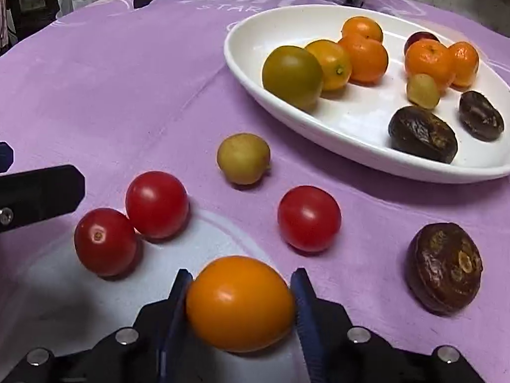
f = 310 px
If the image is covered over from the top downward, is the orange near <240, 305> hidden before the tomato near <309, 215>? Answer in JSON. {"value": "no"}
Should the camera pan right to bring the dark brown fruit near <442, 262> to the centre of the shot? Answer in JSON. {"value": "yes"}
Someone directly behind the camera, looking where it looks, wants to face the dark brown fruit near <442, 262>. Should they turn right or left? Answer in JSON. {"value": "right"}
